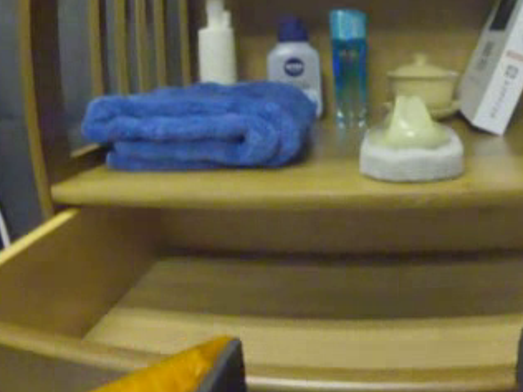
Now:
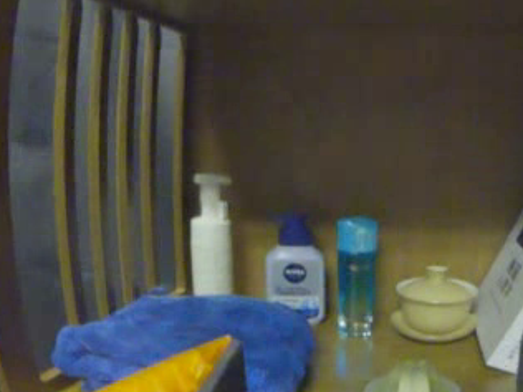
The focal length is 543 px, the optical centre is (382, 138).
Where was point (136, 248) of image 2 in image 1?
[151, 63]
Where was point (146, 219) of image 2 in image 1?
[159, 37]
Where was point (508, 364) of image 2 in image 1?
[492, 126]
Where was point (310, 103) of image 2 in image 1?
out of view
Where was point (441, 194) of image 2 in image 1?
[418, 5]
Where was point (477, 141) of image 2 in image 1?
out of view
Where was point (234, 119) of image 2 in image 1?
out of view
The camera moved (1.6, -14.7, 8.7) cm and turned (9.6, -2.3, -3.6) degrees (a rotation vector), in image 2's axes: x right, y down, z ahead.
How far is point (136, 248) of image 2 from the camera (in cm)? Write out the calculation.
Match in image 1: (151, 63)
Lens distortion: too large to triangulate
Depth by eye ≈ 48.8 cm
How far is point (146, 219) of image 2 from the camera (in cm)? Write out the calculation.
Match in image 1: (159, 37)
Lens distortion: too large to triangulate
Depth by eye ≈ 50.6 cm
